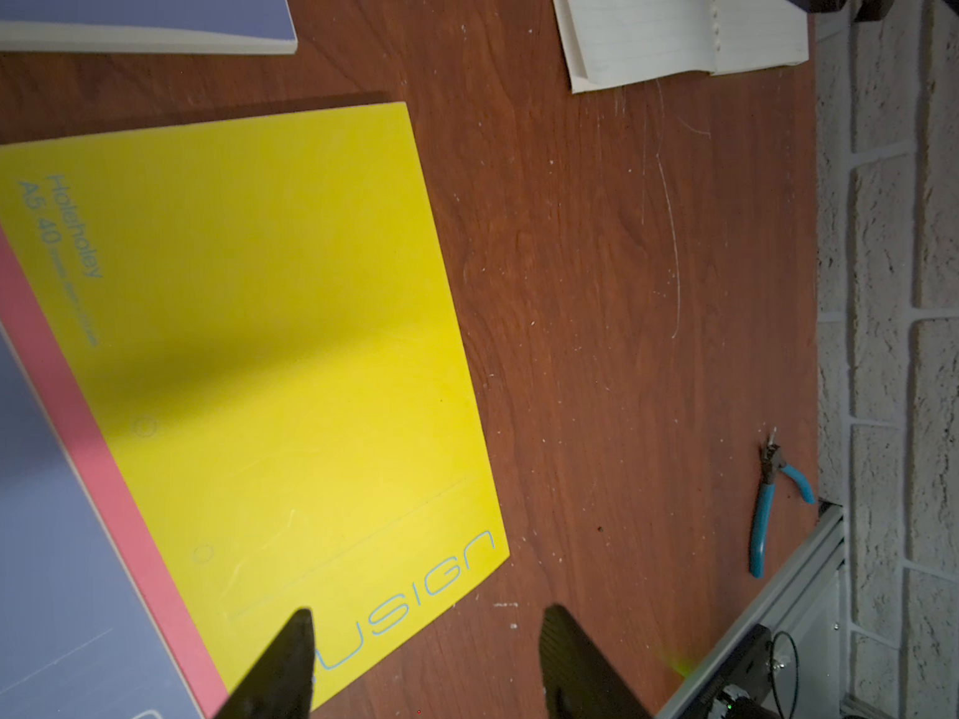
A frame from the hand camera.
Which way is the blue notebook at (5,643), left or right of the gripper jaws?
left
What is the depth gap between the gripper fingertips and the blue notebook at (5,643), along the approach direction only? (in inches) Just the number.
0.7
